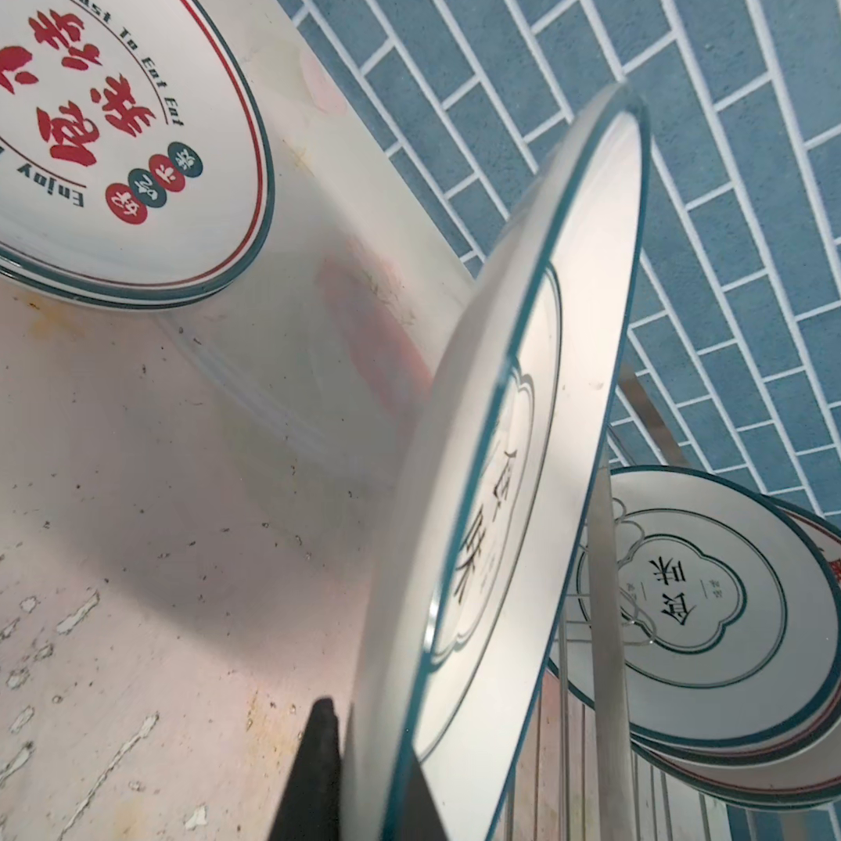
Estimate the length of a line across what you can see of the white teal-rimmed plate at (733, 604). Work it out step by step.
Real size ≈ 16.1 cm
Edge pixels: (727, 482), (744, 754)
Size in pixels = √((744 − 727)² + (754 − 482)²) = 273 px
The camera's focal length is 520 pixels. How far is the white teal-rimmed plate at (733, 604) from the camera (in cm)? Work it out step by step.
Depth = focal length × real size ÷ size in pixels = 520 × 16.1 ÷ 273 = 30.7 cm
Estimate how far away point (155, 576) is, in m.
0.206
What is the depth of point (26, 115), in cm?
21.2
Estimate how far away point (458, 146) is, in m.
0.469
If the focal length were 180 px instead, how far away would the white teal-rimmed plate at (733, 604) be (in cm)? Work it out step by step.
Depth = focal length × real size ÷ size in pixels = 180 × 16.1 ÷ 273 = 10.6 cm
